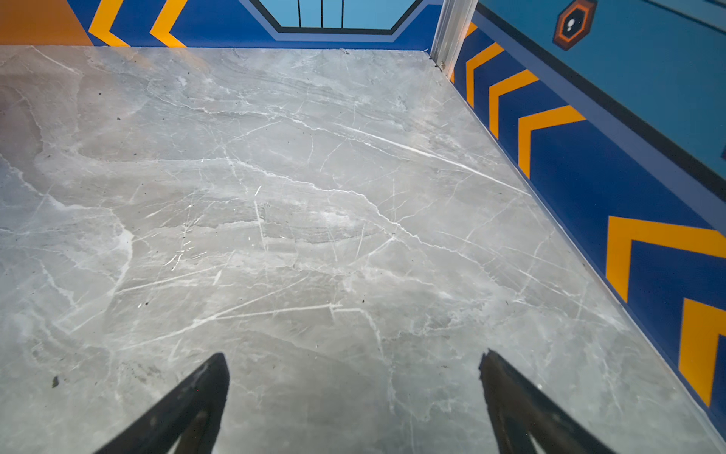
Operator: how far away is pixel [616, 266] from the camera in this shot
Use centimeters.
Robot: approx. 26.2 centimeters
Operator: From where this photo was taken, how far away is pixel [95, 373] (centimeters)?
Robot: approx. 14.9 centimeters
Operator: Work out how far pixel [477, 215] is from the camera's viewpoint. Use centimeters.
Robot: approx. 24.5 centimeters
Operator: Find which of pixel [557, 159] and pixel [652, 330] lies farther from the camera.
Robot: pixel [557, 159]
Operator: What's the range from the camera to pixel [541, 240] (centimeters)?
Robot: approx. 23.4 centimeters
